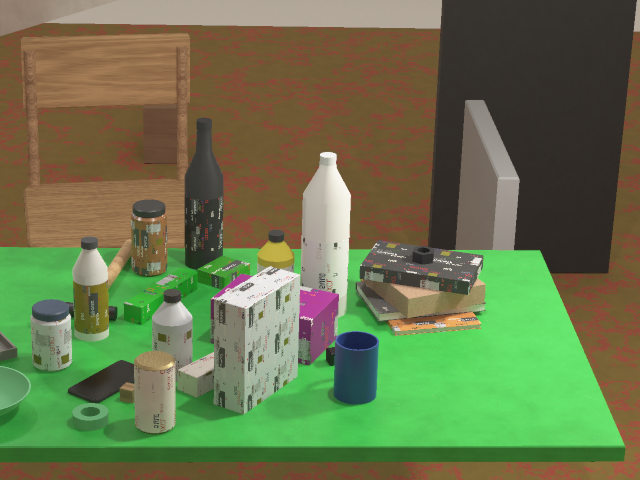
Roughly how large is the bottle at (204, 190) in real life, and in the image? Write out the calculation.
Actual size ≈ 29.5 cm
Edge pixels: (204, 118), (204, 264)
Size in pixels = 264 - 118 = 146 px
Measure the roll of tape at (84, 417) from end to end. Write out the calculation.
Actual size ≈ 5.8 cm
Edge pixels: (72, 417), (108, 417)
Size in pixels = 108 - 72 = 36 px
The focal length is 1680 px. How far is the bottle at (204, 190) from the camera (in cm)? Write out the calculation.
Depth = focal length * actual size / size in pixels = 1680 * 29.5 / 146 = 339.5 cm
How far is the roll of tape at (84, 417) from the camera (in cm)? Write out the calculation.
Depth = focal length * actual size / size in pixels = 1680 * 5.8 / 36 = 270.7 cm
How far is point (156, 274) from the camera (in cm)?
328.6
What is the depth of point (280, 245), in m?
3.14
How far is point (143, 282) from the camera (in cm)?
326.5
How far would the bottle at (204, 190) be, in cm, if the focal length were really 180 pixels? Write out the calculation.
Depth = focal length * actual size / size in pixels = 180 * 29.5 / 146 = 36.4 cm
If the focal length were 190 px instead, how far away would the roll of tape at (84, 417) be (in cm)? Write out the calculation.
Depth = focal length * actual size / size in pixels = 190 * 5.8 / 36 = 30.6 cm
